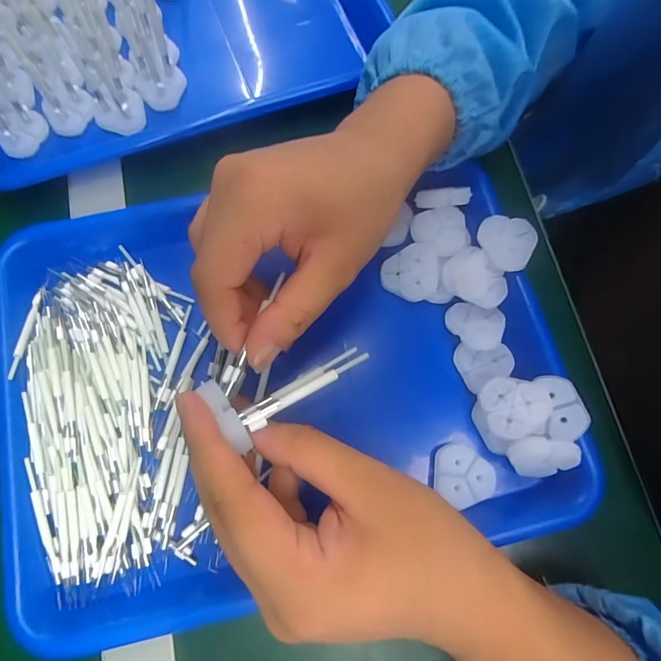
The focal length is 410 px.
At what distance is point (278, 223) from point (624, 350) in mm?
273

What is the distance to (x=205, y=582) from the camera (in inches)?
8.63

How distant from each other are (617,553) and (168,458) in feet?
0.92

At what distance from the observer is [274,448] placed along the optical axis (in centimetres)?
17.3

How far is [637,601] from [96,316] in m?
0.33

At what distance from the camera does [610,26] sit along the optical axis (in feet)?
0.88

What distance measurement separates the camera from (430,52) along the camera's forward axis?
0.24 meters

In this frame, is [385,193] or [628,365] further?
[628,365]

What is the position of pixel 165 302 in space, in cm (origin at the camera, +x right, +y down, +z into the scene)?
(-11.1, -1.8, 26.6)

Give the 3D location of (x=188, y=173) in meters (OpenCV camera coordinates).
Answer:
(-0.116, -0.126, 0.328)

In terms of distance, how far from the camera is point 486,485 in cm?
25.1

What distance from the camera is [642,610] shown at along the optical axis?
0.20 metres

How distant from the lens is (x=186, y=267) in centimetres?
28.0

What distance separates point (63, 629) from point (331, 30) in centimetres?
47.2

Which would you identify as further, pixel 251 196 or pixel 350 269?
pixel 350 269

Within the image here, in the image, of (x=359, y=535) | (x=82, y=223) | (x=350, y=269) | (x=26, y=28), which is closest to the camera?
(x=359, y=535)

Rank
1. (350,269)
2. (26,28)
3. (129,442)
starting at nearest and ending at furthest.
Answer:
(350,269)
(129,442)
(26,28)

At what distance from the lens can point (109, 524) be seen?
21.8 centimetres

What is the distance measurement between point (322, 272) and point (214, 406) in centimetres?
7.7

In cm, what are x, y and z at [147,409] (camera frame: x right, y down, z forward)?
(-11.3, 4.9, 24.3)

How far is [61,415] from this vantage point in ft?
0.74

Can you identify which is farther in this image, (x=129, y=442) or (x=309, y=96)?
(x=309, y=96)

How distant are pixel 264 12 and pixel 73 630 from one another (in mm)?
488
